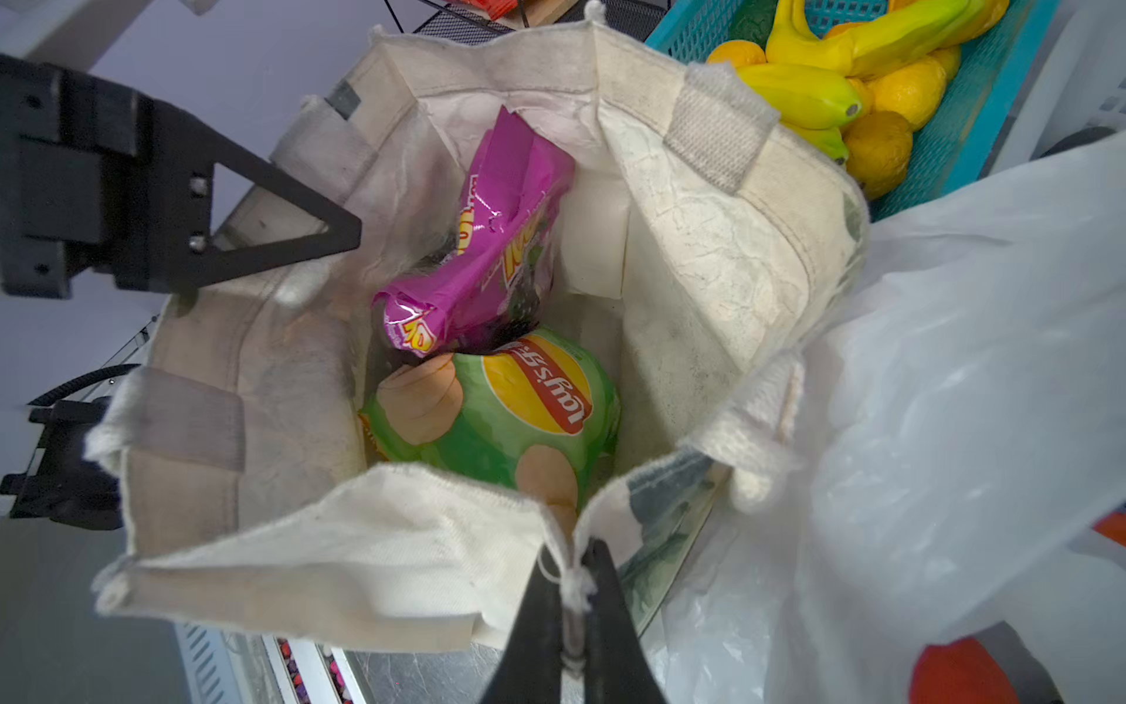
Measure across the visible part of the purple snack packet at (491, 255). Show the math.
Physical size: about 12.9 cm
Opposite edges: (424, 356), (562, 150)
Apparent size = sqrt((562 - 424)^2 + (356 - 150)^2) = 248 px
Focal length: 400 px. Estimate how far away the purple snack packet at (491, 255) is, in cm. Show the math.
Distance from the camera = focal length * physical size / apparent size = 400 * 12.9 / 248 = 20.8 cm
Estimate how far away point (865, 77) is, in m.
0.34
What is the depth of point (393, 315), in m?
0.20
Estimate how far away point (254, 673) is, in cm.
33.7
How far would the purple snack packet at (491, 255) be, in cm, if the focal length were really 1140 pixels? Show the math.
Distance from the camera = focal length * physical size / apparent size = 1140 * 12.9 / 248 = 59.3 cm
